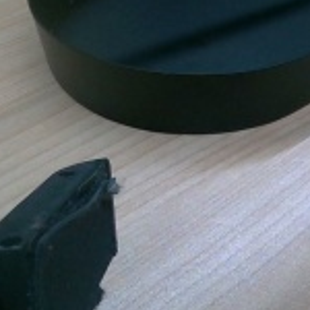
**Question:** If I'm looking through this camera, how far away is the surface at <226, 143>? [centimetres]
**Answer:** The depth is 18.2 cm.

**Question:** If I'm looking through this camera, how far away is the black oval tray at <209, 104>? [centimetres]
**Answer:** The depth is 17.4 cm.

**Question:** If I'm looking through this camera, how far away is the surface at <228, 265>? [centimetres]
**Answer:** The depth is 14.5 cm.

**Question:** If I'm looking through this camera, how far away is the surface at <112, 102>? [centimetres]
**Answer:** The depth is 18.8 cm.

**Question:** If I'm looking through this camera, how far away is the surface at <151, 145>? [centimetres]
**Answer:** The depth is 18.5 cm.

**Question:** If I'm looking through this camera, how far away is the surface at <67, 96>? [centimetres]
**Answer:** The depth is 21.0 cm.

